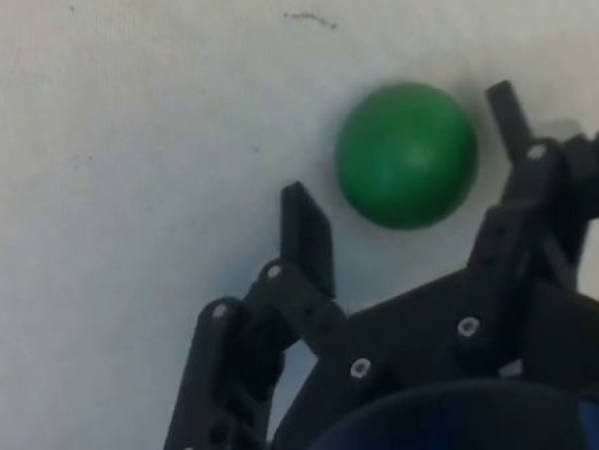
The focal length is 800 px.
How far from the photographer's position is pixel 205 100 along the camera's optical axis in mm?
252

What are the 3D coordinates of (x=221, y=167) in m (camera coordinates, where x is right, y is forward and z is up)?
(-0.026, 0.266, 0.019)

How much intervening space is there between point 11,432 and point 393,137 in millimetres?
197

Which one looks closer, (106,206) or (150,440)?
(106,206)

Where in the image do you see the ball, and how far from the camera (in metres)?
[405,154], 0.237 metres

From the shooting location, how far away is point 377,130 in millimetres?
240

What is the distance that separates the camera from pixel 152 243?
27.9cm

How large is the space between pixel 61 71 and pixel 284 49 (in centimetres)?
6.6

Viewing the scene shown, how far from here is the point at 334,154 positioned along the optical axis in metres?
0.269

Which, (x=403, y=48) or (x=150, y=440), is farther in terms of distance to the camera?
(x=150, y=440)

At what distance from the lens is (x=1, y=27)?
0.231 meters

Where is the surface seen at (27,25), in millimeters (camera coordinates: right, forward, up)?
(-76, 232, 55)

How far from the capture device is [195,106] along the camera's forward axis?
0.253 metres

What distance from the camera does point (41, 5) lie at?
0.752ft

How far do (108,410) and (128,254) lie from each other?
0.079m

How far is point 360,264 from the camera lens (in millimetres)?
298

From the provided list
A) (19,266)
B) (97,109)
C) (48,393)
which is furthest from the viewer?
(48,393)

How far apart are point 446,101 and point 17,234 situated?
145 mm
